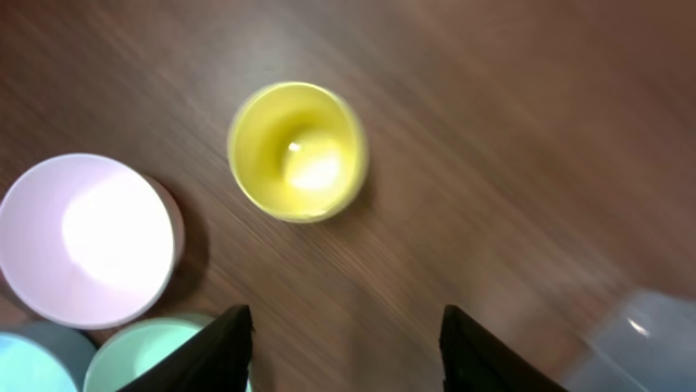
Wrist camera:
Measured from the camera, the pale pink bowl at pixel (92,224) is 28.4 cm away.
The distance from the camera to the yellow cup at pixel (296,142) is 28.9 cm.
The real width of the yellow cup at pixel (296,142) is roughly 8.4 cm.
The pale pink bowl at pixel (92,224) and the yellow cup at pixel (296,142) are 17.8 cm apart.
